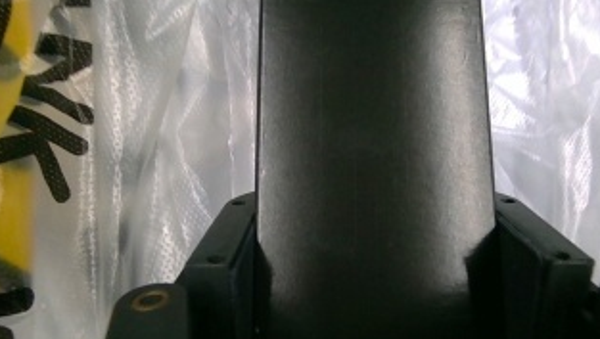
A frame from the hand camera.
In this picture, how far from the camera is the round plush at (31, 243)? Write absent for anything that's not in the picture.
absent

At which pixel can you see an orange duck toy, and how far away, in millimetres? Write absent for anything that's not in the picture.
absent

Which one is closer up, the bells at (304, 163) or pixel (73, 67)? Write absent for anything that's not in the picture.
absent

